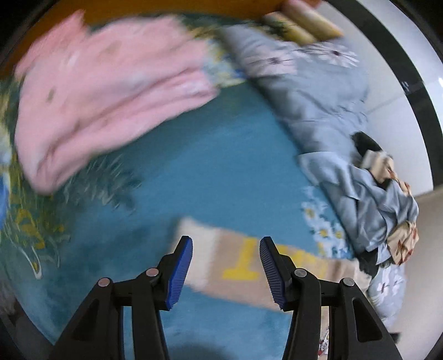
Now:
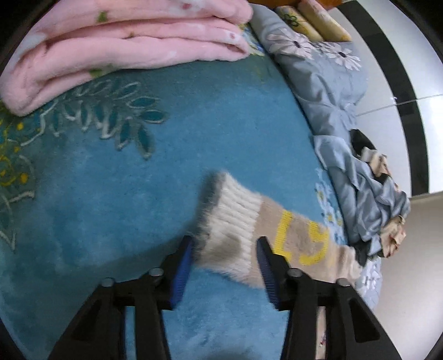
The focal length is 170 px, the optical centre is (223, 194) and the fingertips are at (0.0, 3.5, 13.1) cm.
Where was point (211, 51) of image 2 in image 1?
[174, 109]
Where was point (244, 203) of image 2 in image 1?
[201, 238]
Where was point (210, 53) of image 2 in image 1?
[174, 111]
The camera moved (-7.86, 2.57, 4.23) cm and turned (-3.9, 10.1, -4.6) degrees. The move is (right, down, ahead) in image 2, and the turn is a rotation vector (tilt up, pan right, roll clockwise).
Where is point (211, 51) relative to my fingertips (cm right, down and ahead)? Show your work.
In image 1: (174, 109)
Lens distortion: noticeable, but triangulation still works here
With the camera's turn undone = (174, 109) rotated by (3.9, -10.1, 4.6) degrees = (145, 82)
Parallax in x = 145 - 211 = -66 px
Pixels from centre = 145 - 223 = -78 px
Depth = (focal length × move right - pixels from centre × move ahead) / parallax = (170 × (-7.86) - (-78) × 4.23) / (-66) = (-1336.2 - (-329.94)) / (-66) = -1006.26 / (-66) = 15.2 cm
Right of the camera ≈ -1.5 cm
Down from the camera ≈ -17.5 cm
From the fingertips = (right, down, depth) - fingertips = (-1.5, -17.5, 15.2) - (0.0, 3.5, 13.1) = (-1.5, -21.0, 2.1) cm
If I closed now, would that point be between the fingertips? no
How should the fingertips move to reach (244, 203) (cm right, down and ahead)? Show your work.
In image 1: (201, 238)
Lens distortion: small
With the camera's turn undone = (201, 238) rotated by (3.9, -10.1, 4.6) degrees = (167, 224)
Parallax in x = 167 - 244 = -77 px
Pixels from centre = 167 - 223 = -56 px
Depth = (focal length × move right - pixels from centre × move ahead) / parallax = (170 × (-7.86) - (-56) × 4.23) / (-77) = (-1336.2 - (-236.88)) / (-77) = -1099.32 / (-77) = 14.3 cm
Right of the camera = (x - centre x) × depth / focal length = (244 - 223) × 14.3 / 170 = 1.8 cm
Down from the camera = (y - centre y) × depth / focal length = (203 - 194) × 14.3 / 170 = 0.8 cm
From the fingertips = (right, down, depth) - fingertips = (1.8, 0.8, 14.3) - (0.0, 3.5, 13.1) = (1.8, -2.7, 1.2) cm
If I closed now, would that point be between the fingertips? no
